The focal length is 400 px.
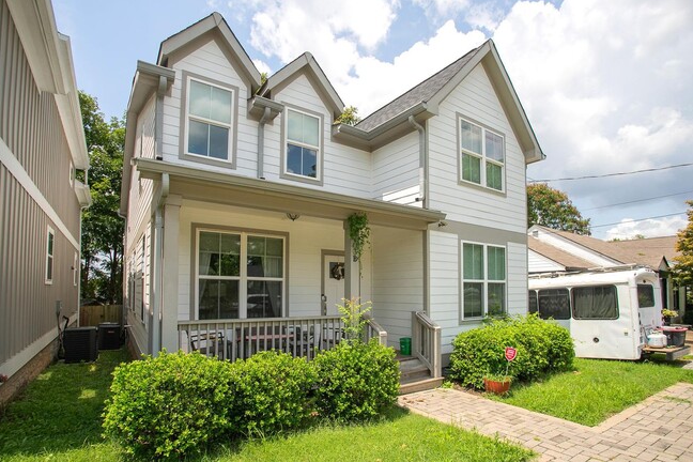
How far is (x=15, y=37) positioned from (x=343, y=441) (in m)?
7.32

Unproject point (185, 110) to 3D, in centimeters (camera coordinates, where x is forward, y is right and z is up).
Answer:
(771, -313, 234)

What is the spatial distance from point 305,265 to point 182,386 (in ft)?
16.5

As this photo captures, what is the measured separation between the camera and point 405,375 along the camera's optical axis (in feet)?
24.6

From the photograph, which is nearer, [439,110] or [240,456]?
[240,456]

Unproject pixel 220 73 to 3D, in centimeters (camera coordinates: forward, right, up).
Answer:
(832, -264, 331)

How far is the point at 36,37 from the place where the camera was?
637 cm

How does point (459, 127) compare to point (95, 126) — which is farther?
point (95, 126)

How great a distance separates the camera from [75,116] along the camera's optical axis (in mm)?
10847

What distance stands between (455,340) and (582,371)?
3.27m

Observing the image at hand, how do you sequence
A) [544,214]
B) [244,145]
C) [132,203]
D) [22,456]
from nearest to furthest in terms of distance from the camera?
[22,456] → [244,145] → [132,203] → [544,214]

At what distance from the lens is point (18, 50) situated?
241 inches

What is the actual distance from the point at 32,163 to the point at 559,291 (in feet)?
43.8

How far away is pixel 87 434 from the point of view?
4.71 meters

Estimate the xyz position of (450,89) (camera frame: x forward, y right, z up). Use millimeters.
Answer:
(9136, 2404, 3268)

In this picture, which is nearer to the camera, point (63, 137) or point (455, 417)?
point (455, 417)

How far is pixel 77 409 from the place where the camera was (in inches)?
225

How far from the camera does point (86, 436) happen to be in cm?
464

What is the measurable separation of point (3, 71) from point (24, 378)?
486cm

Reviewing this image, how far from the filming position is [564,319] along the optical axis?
38.2 ft

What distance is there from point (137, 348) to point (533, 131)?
1187 cm

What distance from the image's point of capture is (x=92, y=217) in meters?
23.2

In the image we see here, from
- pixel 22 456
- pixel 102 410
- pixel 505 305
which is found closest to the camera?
pixel 22 456
